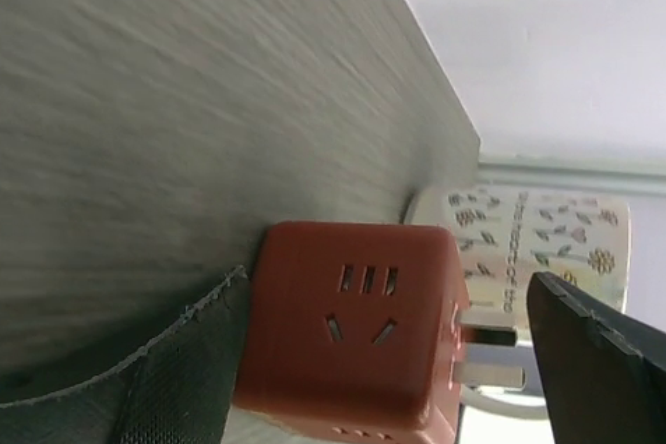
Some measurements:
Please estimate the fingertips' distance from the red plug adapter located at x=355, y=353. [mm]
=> 22 millimeters.
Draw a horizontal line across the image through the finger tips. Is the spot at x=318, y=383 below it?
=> Yes.
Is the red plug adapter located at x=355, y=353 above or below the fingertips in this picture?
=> Below.
